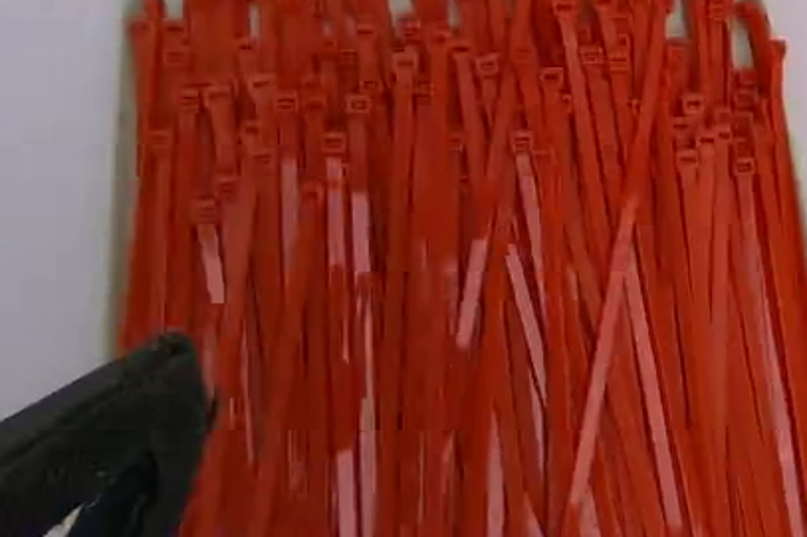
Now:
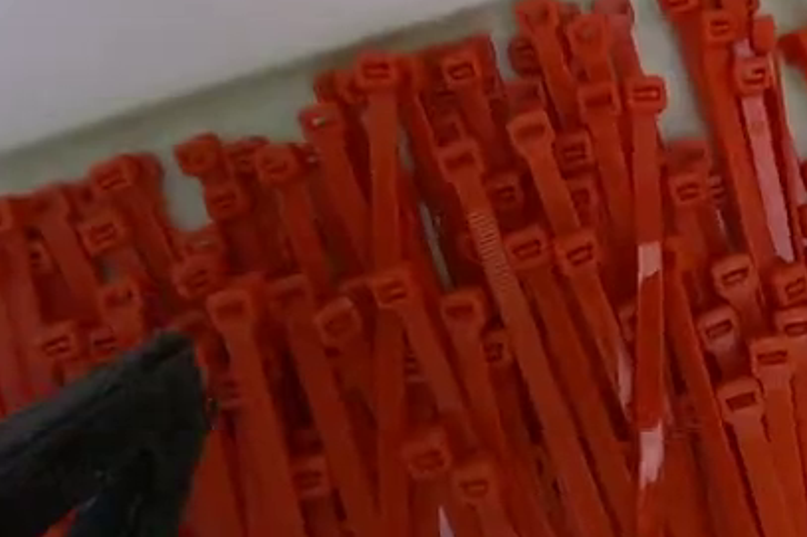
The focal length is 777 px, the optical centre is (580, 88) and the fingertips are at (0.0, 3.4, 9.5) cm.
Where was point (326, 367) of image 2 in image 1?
[473, 89]
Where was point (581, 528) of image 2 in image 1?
[591, 208]
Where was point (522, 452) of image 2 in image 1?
[568, 162]
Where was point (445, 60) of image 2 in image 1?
out of view
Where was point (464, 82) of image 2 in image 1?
out of view
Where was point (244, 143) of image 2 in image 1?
out of view
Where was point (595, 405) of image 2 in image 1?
[611, 145]
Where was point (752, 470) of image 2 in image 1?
[686, 199]
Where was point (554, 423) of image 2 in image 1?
[587, 151]
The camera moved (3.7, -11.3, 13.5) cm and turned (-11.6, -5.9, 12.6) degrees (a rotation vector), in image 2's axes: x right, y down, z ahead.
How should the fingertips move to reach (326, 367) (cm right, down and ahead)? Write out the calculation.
In image 1: (473, 89)
Lens distortion: small
Corrected for the turn = (473, 89) rotated by (11.6, 5.9, -12.6) degrees = (538, -54)
Shift in y = -54 − 367 = -421 px
Pixels from centre = -54 − 88 = -142 px
Depth = (focal length × move down − pixels from centre × move ahead) ÷ shift = (777 × (-11.3) − (-142) × 13.5) ÷ (-421) = (-8780.1 − (-1917)) ÷ (-421) = -6863.1 ÷ (-421) = 16.3 cm
Right of the camera = (x − centre x) × depth ÷ focal length = (326 − 580) × 16.3 ÷ 777 = -5.3 cm
Down from the camera = (y − centre y) × depth ÷ focal length = (367 − 88) × 16.3 ÷ 777 = 5.9 cm
Offset = (right, down, depth) − fingertips = (-5.3, 5.9, 16.3) − (0.0, 3.4, 9.5) = (-5.3, 2.5, 6.8) cm
Between the fingers? no
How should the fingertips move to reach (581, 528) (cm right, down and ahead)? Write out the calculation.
In image 1: (591, 208)
Lens distortion: small
Corrected for the turn = (591, 208) rotated by (11.6, 5.9, -12.6) degrees = (679, 37)
Shift in y = 37 − 528 = -491 px
Pixels from centre = 37 − 88 = -51 px
Depth = (focal length × move down − pixels from centre × move ahead) ÷ shift = (777 × (-11.3) − (-51) × 13.5) ÷ (-491) = (-8780.1 − (-688.5)) ÷ (-491) = -8091.6 ÷ (-491) = 16.5 cm
Right of the camera = (x − centre x) × depth ÷ focal length = (581 − 580) × 16.5 ÷ 777 = 0.0 cm
Down from the camera = (y − centre y) × depth ÷ focal length = (528 − 88) × 16.5 ÷ 777 = 9.3 cm
Offset = (right, down, depth) − fingertips = (0.0, 9.3, 16.5) − (0.0, 3.4, 9.5) = (0.0, 5.9, 7.0) cm
Between the fingers? no
